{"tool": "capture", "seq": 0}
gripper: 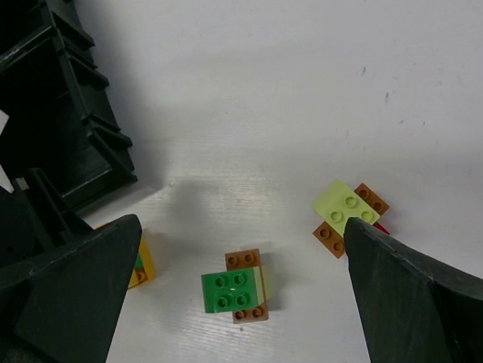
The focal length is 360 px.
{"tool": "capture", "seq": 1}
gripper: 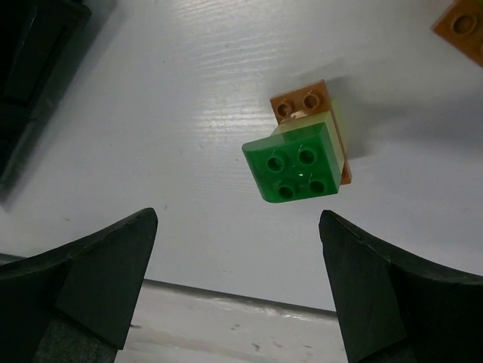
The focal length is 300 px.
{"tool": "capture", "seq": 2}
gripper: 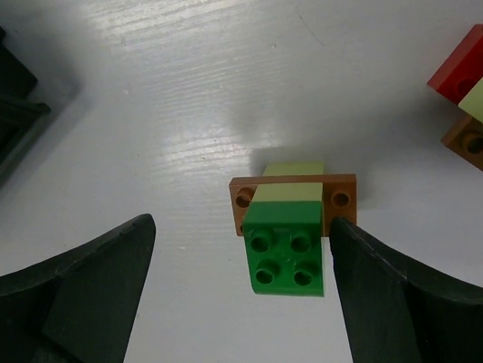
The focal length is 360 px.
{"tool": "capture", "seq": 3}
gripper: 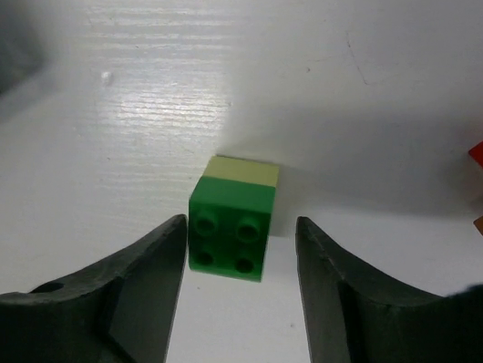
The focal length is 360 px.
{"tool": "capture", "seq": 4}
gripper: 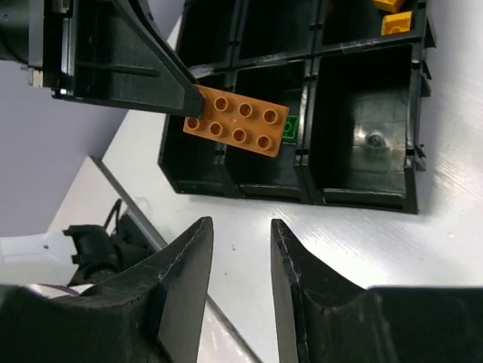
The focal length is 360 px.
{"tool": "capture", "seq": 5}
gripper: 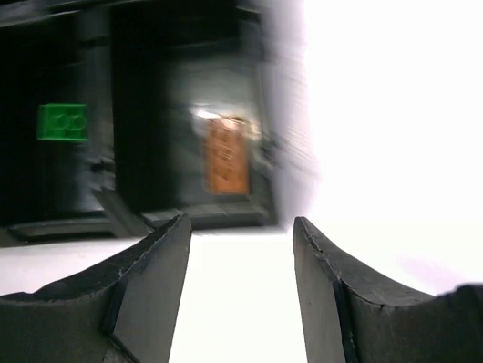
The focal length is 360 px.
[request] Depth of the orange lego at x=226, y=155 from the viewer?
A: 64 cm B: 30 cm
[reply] B
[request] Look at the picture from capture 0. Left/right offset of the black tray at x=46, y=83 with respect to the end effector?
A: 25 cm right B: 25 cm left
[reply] B
